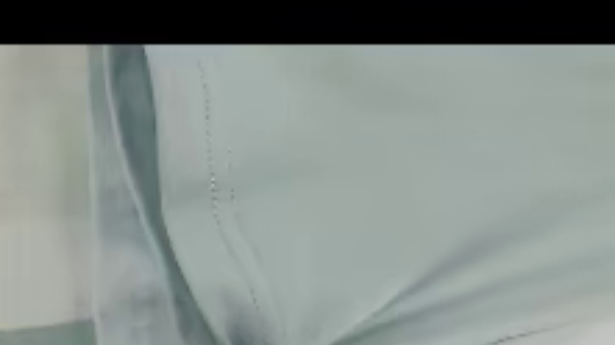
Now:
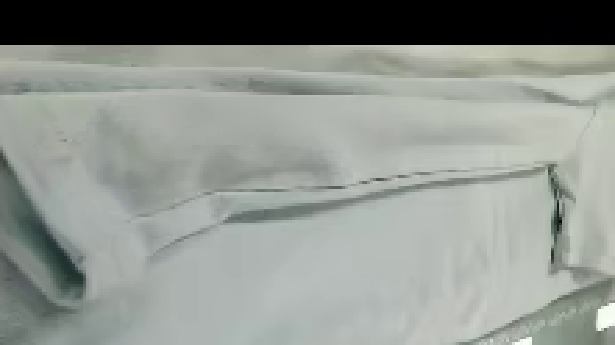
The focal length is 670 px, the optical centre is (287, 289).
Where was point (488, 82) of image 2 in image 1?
out of view
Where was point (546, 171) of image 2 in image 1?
out of view
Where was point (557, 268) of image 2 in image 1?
out of view
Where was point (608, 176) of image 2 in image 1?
out of view
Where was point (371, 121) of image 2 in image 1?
out of view
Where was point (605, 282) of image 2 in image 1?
out of view
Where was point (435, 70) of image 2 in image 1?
out of view
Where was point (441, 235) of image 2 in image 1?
out of view
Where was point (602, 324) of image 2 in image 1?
out of view
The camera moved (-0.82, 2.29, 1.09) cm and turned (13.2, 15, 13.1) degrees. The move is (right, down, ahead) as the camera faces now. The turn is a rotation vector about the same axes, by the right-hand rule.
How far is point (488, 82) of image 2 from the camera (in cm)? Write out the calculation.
Match in image 1: out of view, so can't triangulate
Depth by eye ≈ 40.7 cm
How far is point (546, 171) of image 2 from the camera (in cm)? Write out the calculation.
Match in image 1: out of view, so can't triangulate
Depth by eye ≈ 49.4 cm
